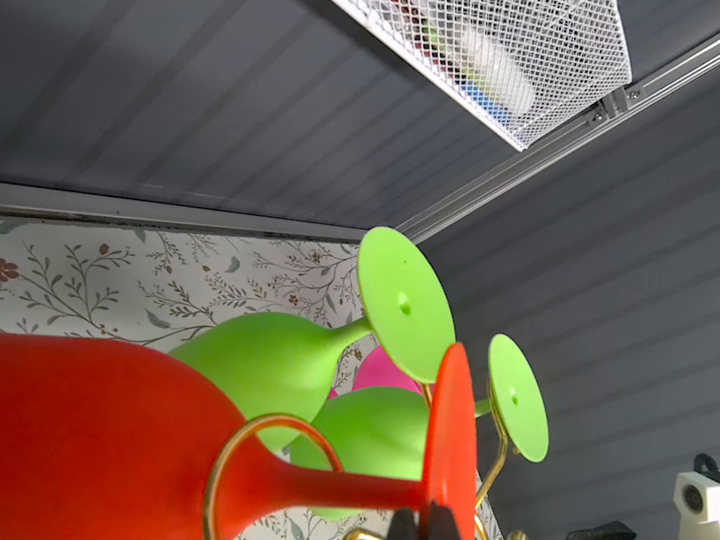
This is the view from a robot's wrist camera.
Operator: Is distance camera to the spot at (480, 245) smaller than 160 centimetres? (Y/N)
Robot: Y
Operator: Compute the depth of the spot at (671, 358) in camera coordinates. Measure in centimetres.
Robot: I'd estimate 68.0 centimetres.
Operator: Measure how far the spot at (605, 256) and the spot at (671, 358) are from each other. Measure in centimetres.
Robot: approx 17.9 centimetres
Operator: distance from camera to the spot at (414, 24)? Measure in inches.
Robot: 9.6 inches from the camera.
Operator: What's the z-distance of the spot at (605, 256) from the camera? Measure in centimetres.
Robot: The depth is 73.8 centimetres.
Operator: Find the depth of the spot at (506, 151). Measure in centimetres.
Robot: 78.2 centimetres from the camera.
